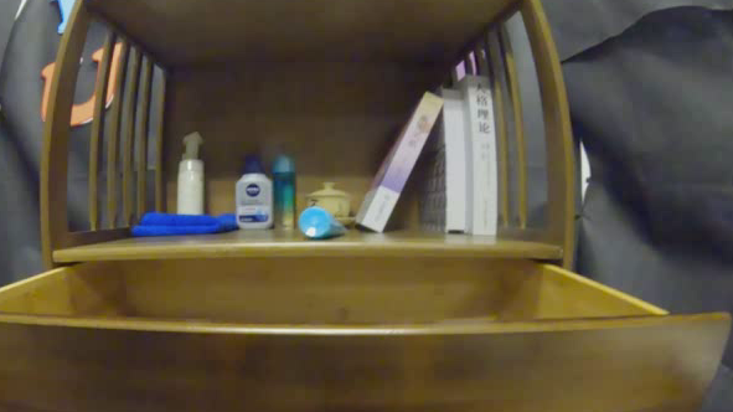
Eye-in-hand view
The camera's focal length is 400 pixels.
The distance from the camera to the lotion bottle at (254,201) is 612 millimetres.
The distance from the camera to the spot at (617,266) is 804 millimetres.
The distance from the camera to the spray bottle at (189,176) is 614 millimetres.
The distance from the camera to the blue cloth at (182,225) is 511 millimetres.
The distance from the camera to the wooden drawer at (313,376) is 128 millimetres.
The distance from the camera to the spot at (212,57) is 634 millimetres.
